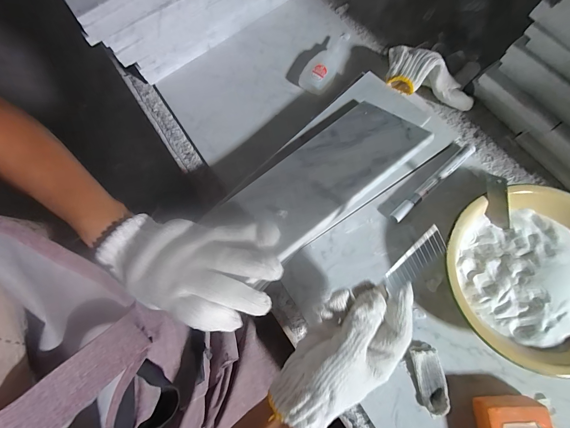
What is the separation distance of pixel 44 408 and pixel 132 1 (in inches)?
15.98

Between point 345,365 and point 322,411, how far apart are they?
0.039 meters

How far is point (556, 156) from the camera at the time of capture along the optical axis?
385 mm

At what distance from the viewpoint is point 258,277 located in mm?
255

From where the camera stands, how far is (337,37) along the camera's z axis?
44.9 cm

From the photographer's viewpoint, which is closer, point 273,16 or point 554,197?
point 554,197

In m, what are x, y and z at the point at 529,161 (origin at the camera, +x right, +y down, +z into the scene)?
(0.341, -0.073, 0.396)

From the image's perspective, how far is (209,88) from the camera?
0.437 m

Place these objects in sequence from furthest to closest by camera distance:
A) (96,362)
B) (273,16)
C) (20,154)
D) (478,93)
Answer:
(273,16) > (478,93) > (20,154) > (96,362)

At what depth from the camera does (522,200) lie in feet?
1.086

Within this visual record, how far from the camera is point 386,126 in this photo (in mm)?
324

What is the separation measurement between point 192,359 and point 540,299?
395mm

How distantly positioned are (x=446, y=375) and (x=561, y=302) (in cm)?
14.3

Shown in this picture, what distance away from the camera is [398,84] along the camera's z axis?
38.8 cm

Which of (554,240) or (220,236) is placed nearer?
(220,236)

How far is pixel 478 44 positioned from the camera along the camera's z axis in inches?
18.01

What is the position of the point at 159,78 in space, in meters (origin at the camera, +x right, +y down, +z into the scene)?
(-0.198, -0.214, 0.447)

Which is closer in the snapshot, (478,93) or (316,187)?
(316,187)

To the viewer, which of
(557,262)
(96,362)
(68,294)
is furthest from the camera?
(557,262)

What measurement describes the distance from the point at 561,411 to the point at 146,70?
67.3 centimetres

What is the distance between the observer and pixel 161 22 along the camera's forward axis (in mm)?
383

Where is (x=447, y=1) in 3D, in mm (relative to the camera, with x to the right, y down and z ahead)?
(271, -353, 472)

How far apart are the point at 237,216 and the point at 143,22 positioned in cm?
29.0
